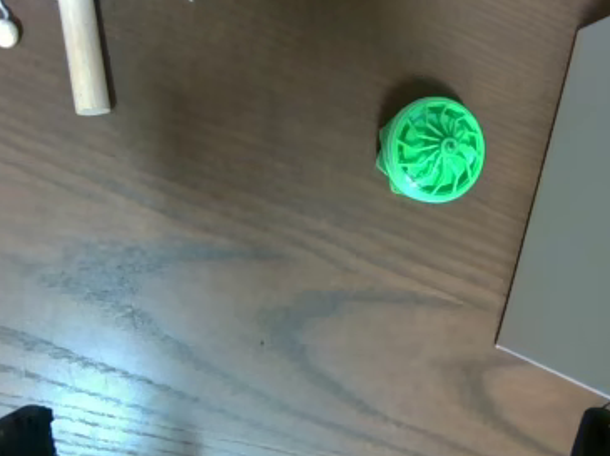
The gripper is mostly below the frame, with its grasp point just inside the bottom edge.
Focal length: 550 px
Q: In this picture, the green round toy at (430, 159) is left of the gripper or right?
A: right
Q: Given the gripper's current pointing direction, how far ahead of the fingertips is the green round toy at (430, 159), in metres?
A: around 0.183m
